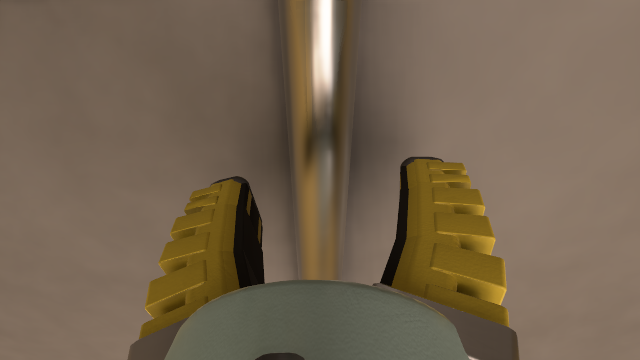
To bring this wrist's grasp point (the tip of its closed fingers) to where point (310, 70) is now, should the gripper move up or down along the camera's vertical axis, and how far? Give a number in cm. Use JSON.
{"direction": "up", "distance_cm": 5.8}

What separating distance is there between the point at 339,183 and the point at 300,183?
2.2 centimetres

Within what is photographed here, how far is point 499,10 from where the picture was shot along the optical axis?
12.3cm

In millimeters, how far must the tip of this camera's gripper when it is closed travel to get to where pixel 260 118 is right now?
74

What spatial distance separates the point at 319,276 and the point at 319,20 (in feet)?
0.513

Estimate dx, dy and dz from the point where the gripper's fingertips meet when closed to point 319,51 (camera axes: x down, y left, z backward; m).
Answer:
(-0.065, 0.003, 0.014)

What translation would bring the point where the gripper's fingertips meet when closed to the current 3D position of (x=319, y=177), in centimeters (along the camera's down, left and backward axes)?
(-1.3, 0.3, -1.9)

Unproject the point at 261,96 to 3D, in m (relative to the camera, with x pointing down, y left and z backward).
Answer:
(-0.049, 0.034, -0.149)

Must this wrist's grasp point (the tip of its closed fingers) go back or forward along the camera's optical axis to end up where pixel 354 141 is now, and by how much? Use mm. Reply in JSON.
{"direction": "forward", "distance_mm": 45}

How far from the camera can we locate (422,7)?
123 millimetres

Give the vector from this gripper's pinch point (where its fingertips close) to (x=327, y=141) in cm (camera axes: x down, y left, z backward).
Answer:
(-3.1, -0.1, -0.8)

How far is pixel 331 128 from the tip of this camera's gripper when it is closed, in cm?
3.7

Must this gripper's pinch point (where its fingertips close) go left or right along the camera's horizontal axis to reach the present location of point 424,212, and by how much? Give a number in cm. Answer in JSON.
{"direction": "right", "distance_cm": 3.1}

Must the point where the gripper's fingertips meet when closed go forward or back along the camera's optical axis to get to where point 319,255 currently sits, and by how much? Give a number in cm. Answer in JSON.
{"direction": "forward", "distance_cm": 5.3}

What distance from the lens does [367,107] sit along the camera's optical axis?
0.150m

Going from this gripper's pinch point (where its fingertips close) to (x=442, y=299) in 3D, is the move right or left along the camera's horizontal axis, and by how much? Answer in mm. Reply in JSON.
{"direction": "right", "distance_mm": 24}

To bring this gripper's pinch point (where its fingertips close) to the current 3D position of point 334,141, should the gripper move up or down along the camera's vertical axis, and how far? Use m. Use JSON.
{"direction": "up", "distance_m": 0.031}

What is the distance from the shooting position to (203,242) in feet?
0.270

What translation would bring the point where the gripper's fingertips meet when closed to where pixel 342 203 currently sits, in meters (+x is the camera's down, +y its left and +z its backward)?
(0.003, -0.011, -0.037)

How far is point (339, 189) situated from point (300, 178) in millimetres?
23
